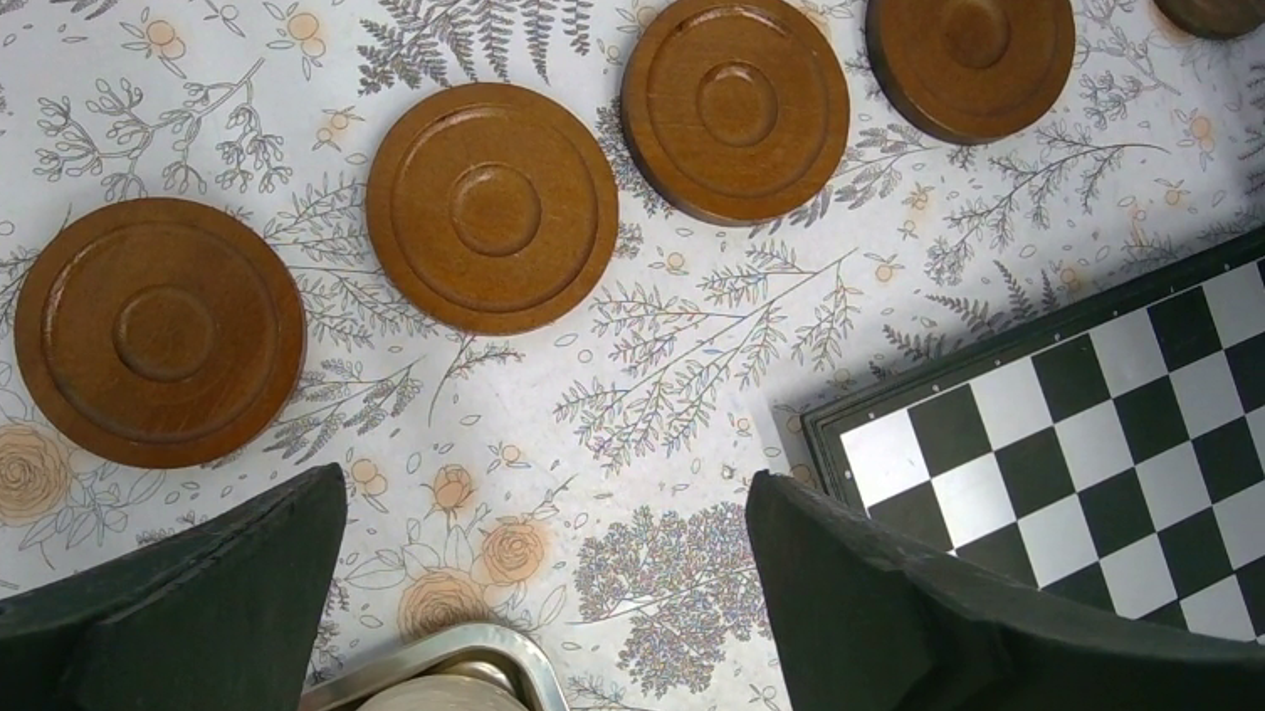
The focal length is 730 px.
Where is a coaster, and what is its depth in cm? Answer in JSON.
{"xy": [158, 318], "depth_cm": 29.2}
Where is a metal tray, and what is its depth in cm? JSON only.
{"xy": [486, 653], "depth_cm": 31.1}
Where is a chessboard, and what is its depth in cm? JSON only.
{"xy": [1054, 452], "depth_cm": 34.6}
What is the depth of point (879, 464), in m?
0.331
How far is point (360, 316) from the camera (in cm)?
31.3
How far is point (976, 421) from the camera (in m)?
0.340
